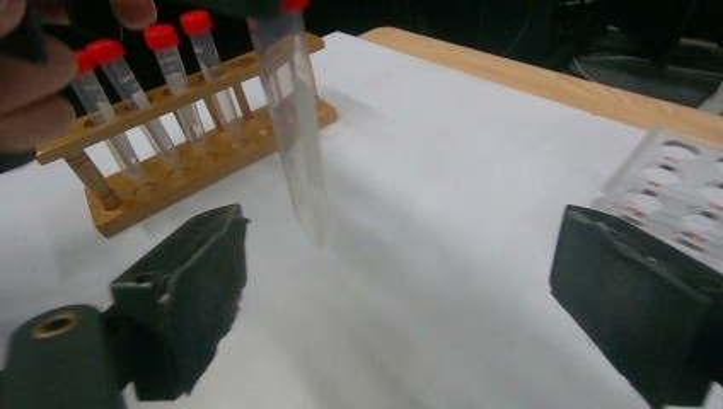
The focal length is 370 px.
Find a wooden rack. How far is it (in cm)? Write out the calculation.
Location: (123, 201)
Opposite edges: (146, 107), (189, 194)
Apparent size = sqrt((189 - 146)**2 + (194 - 107)**2) = 97 px
Physical size ~ 8.3 cm
Distance = focal length * physical size / apparent size = 370 * 8.3 / 97 = 31.7 cm
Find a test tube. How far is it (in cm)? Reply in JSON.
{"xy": [86, 86], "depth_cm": 26.1}
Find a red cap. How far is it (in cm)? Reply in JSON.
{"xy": [106, 50], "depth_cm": 25.4}
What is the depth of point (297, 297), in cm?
24.4
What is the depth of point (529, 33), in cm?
138.8
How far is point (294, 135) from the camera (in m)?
0.133
